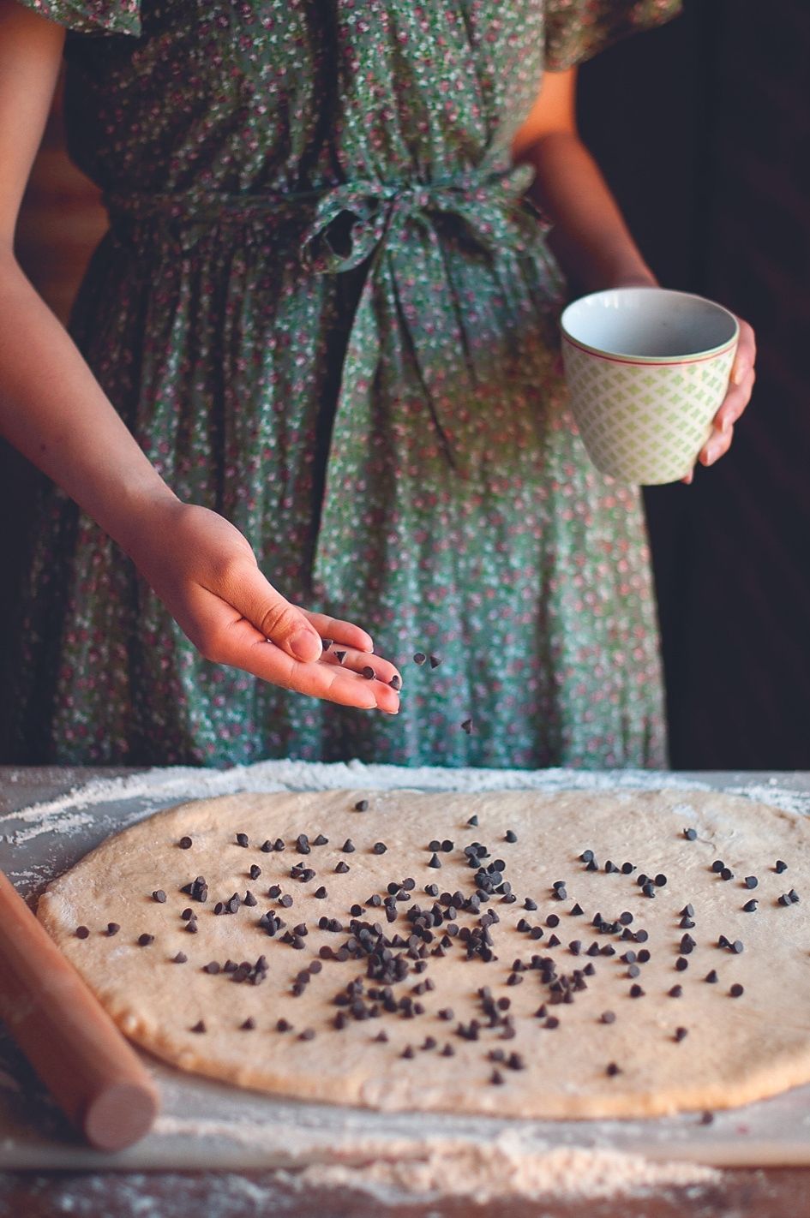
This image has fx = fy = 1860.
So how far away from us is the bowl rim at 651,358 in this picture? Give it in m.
0.994 m
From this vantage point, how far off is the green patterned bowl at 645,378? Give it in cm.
100.6 cm
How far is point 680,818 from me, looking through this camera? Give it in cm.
103.6 cm
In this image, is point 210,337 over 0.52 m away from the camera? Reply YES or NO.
YES
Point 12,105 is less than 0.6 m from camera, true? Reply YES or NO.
NO
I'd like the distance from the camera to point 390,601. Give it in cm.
112.7 cm
